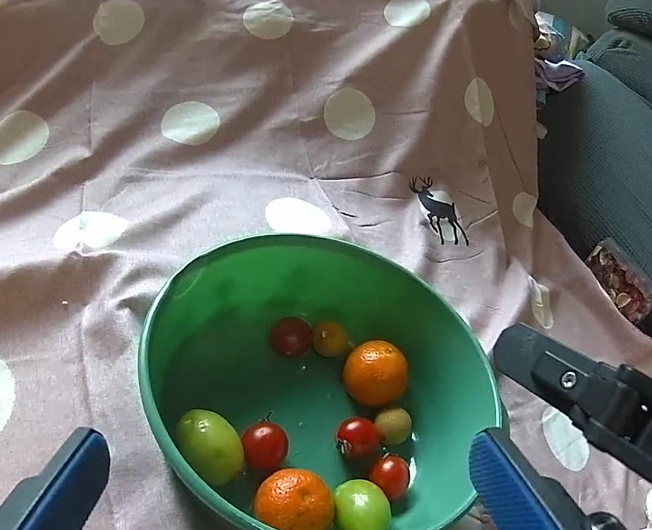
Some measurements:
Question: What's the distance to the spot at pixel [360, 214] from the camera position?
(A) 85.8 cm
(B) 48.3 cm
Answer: B

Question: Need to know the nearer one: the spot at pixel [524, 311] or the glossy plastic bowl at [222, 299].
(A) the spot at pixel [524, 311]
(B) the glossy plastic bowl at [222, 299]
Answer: B

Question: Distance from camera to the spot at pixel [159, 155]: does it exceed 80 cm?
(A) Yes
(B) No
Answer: B

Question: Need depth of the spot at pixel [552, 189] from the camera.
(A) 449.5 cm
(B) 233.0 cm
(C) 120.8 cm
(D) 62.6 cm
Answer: D

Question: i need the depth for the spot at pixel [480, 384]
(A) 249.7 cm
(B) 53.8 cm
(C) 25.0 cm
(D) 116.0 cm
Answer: C

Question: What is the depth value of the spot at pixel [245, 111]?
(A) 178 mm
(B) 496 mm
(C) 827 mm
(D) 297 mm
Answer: B

